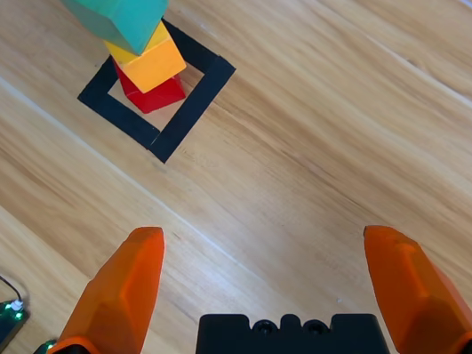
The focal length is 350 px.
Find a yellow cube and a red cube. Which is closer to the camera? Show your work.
Yellow cube: pixel (160, 62), depth ≈ 23.4 cm
Red cube: pixel (171, 92), depth ≈ 28.5 cm
Depths: 23.4 < 28.5
Closer: yellow cube
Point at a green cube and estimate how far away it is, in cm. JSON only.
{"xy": [124, 22], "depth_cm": 19.0}
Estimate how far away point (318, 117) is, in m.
0.291
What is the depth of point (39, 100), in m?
0.312
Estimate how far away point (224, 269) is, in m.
0.292
